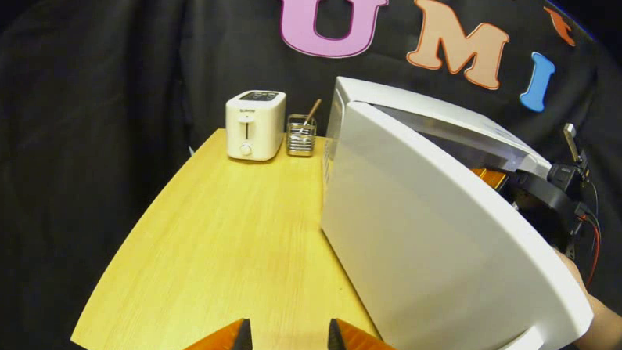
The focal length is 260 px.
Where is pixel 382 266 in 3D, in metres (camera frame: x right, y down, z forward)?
(0.079, 0.109, 0.245)

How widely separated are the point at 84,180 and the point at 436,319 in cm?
57.9

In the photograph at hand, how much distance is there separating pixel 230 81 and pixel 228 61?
0.254 ft

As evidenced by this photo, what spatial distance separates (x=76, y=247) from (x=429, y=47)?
1020 millimetres

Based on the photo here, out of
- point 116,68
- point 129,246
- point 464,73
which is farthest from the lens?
point 464,73

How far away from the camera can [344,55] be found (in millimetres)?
655

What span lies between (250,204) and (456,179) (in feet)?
1.204

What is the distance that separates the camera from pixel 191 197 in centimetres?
43.7

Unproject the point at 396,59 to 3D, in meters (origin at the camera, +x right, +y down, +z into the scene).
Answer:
(0.250, -0.391, 0.632)

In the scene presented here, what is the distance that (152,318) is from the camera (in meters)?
0.212

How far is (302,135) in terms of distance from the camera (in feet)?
2.158

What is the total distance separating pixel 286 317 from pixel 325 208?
199 millimetres

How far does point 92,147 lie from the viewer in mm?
344

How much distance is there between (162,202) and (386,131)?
0.404 metres

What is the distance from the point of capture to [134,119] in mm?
492

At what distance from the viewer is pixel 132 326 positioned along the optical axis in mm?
191

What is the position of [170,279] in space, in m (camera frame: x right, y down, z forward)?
(-0.192, 0.154, 0.272)

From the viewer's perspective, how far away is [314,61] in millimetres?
680

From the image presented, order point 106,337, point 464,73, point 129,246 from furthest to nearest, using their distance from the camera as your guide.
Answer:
point 464,73, point 129,246, point 106,337

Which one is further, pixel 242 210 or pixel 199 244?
pixel 242 210

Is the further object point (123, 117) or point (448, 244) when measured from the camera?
point (123, 117)

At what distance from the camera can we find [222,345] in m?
0.090

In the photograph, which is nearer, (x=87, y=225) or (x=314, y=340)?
(x=314, y=340)
